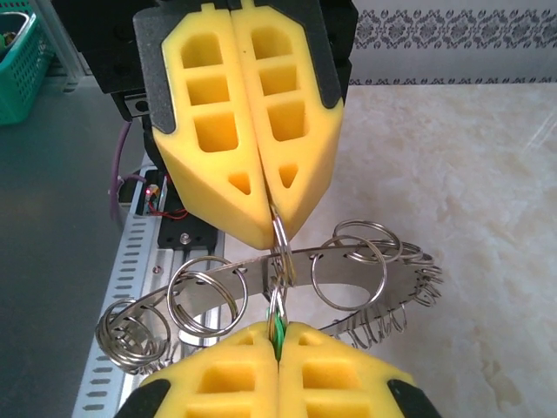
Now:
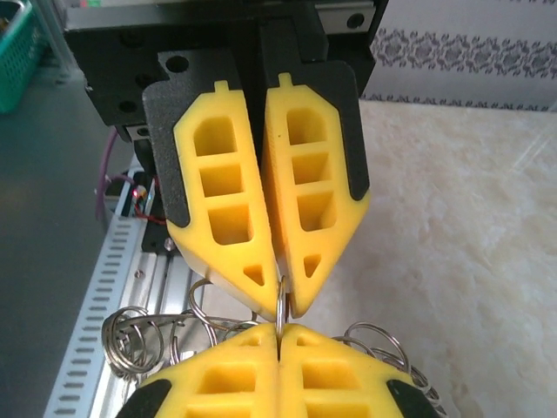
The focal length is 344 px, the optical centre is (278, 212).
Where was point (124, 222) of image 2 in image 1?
[138, 220]
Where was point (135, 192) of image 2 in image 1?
[148, 191]
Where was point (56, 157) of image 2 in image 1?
[68, 161]
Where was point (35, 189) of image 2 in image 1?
[50, 194]
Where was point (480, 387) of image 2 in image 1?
[513, 364]
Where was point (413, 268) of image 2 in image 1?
[434, 248]
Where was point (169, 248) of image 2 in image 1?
[185, 242]
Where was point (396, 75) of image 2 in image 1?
[401, 57]
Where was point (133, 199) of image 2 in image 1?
[146, 198]
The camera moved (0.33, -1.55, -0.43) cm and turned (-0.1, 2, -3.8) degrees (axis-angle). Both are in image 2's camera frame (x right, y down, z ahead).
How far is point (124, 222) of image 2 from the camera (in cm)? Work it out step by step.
In image 1: (138, 220)
Lens distortion: small
With the camera's turn undone = (138, 220) rotated by (0.1, -2, 3.8) degrees = (124, 210)
Shift in y = 210 - 222 = -12 px
Pixels from centre = 210 - 212 = -2 px
Depth = (focal length * move down - pixels from centre * move ahead) / shift = (344 * (-1.55) - (-2) * (-0.43)) / (-12) = (-533.2 - 0.86) / (-12) = -534.06 / (-12) = 44.5 cm
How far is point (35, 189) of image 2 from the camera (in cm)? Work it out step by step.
In image 1: (50, 194)
Lens distortion: small
With the camera's turn undone = (50, 194) rotated by (0.1, -2, 3.8) degrees = (34, 177)
Shift in y = 177 - 189 = -12 px
Pixels from centre = 177 - 212 = -35 px
Depth = (focal length * move down - pixels from centre * move ahead) / shift = (344 * (-1.55) - (-35) * (-0.43)) / (-12) = (-533.2 - 15.05) / (-12) = -548.25 / (-12) = 45.7 cm
